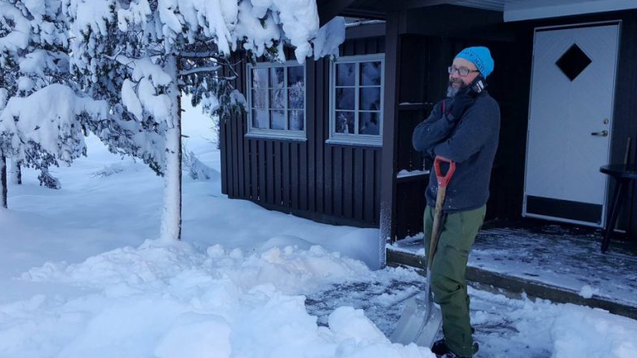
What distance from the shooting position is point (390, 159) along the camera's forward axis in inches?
245

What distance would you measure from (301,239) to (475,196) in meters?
3.69

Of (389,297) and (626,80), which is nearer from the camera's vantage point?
(389,297)

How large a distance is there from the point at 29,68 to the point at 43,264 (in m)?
2.49

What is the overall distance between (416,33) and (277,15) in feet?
4.71

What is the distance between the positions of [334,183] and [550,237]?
3205 mm

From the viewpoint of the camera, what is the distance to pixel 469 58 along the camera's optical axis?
3788mm

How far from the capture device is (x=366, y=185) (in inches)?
329

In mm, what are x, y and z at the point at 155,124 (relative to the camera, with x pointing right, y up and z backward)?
(-2046, 686, -7424)

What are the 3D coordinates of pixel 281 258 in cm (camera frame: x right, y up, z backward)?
(-39, -82, -614)

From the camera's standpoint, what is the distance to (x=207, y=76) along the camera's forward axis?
23.0 feet

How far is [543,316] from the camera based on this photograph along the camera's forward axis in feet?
15.9

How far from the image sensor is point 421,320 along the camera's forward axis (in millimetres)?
4057

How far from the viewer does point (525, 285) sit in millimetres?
5200

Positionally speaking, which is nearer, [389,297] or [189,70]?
[389,297]

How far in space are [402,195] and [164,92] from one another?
9.19 feet

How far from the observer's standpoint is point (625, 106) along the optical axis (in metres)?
6.79

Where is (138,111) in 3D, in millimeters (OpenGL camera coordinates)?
(-1886, 709, -6190)

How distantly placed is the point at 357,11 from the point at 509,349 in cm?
343

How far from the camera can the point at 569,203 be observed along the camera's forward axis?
24.3ft

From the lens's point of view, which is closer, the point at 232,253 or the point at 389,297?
the point at 389,297

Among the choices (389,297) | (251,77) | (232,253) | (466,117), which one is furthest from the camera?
(251,77)

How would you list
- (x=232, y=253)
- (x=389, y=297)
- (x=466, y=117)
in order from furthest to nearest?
1. (x=232, y=253)
2. (x=389, y=297)
3. (x=466, y=117)
